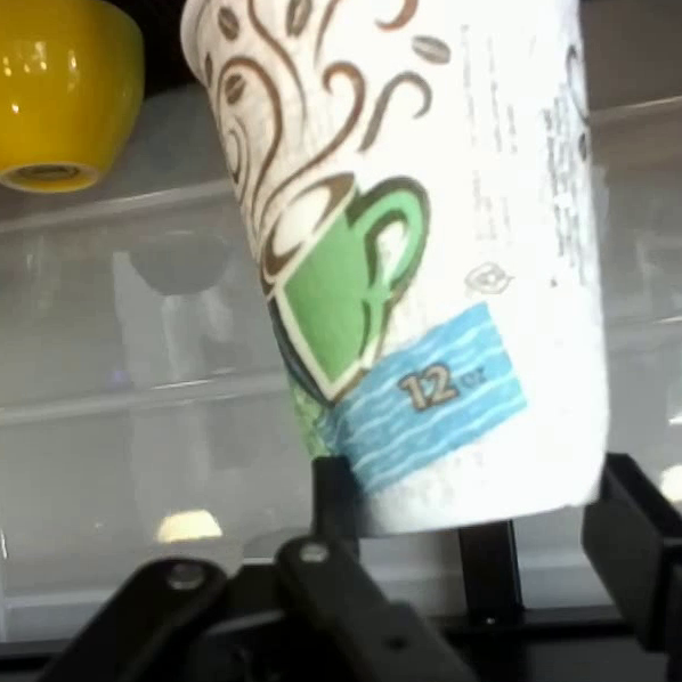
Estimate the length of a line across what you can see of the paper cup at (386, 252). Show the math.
Actual size ≈ 6.2 cm
Opposite edges: (259, 262), (595, 238)
Apparent size = √((595 − 259)² + (262 − 238)²) = 337 px
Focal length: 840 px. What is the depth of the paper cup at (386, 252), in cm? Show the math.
Distance from the camera = focal length × actual size / apparent size = 840 × 6.2 / 337 = 15.5 cm
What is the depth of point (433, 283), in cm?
14.5
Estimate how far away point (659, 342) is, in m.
0.387
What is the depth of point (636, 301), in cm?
38.8
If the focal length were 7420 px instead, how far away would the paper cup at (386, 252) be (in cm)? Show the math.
Distance from the camera = focal length × actual size / apparent size = 7420 × 6.2 / 337 = 136.5 cm
